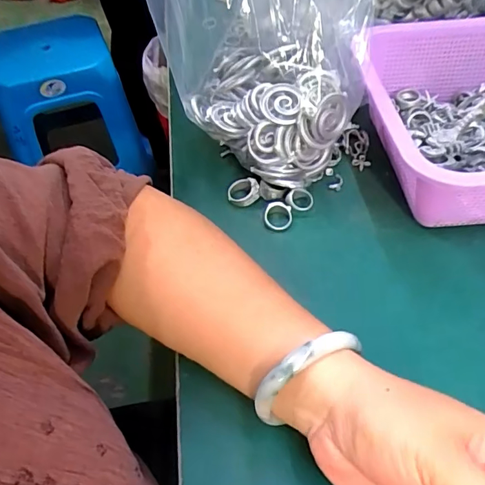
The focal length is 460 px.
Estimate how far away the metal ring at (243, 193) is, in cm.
41.0
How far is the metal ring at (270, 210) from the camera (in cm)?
39.3
